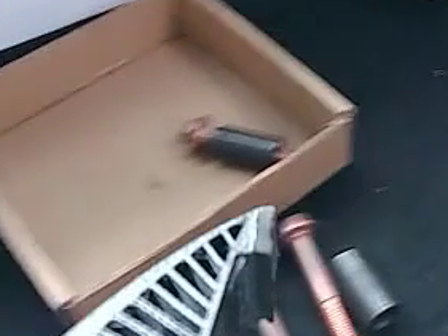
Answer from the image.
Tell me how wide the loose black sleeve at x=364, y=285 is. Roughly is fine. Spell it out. two centimetres
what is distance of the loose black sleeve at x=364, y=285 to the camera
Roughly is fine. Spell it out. thirty-two centimetres
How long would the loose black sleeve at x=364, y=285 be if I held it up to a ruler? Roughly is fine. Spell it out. four centimetres
